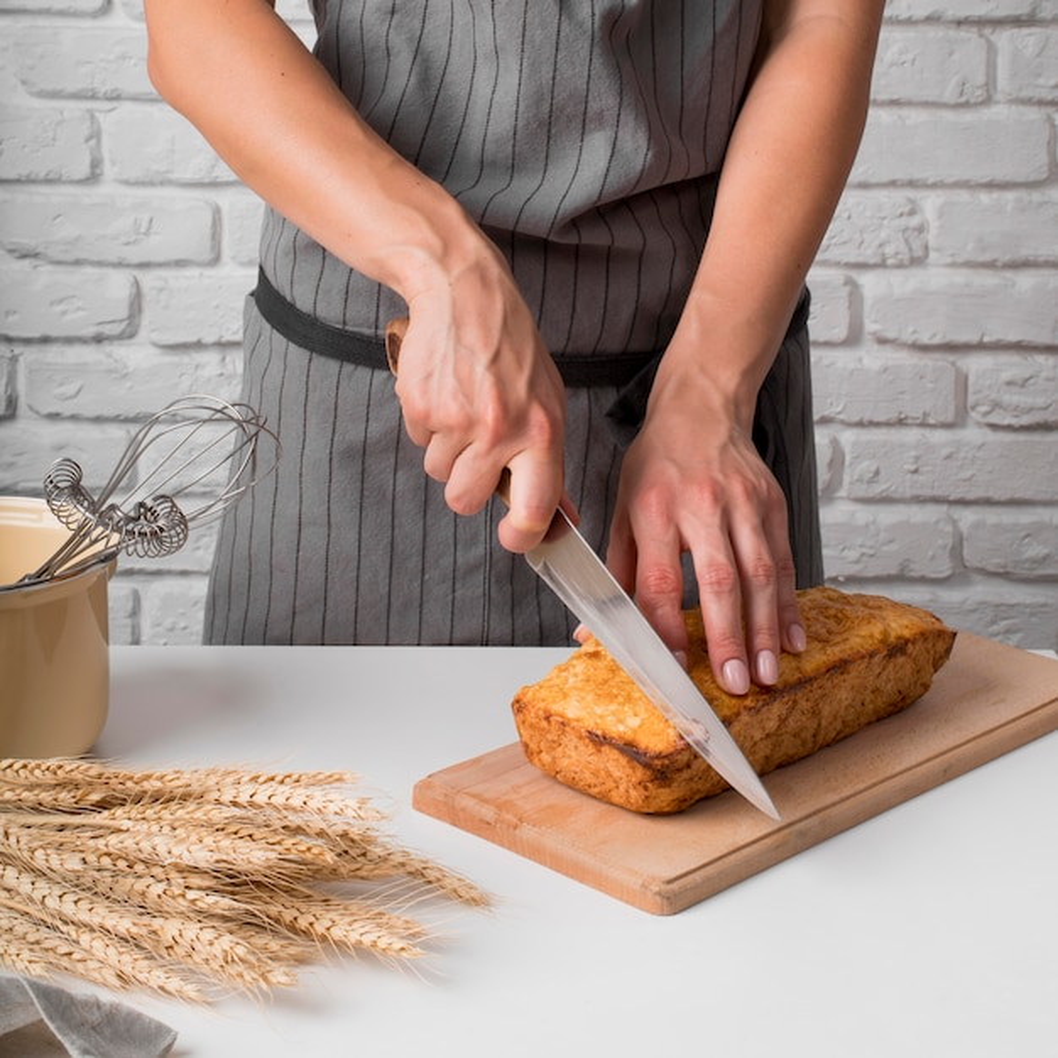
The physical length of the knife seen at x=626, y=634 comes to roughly 0.289 m.
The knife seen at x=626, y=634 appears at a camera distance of 1.066 m.
